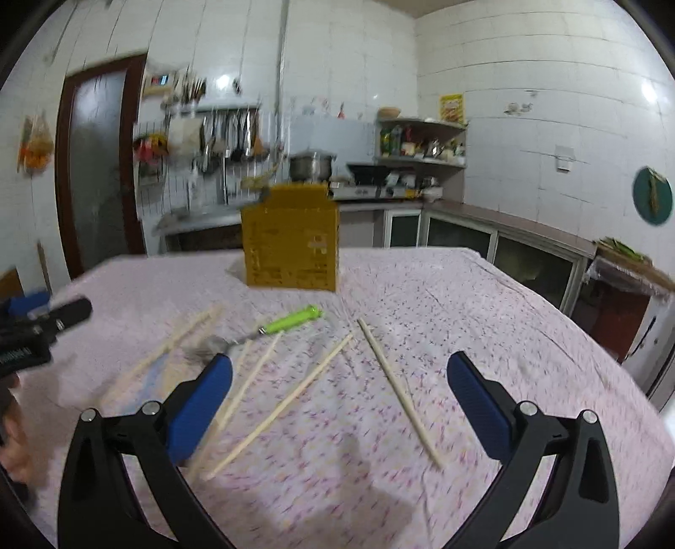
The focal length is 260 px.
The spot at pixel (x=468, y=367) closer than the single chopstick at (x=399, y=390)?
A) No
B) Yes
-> B
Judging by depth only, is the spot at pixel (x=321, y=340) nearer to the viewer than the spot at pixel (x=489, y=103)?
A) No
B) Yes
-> B
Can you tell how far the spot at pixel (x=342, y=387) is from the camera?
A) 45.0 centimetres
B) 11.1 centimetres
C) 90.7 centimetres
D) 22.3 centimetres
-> D
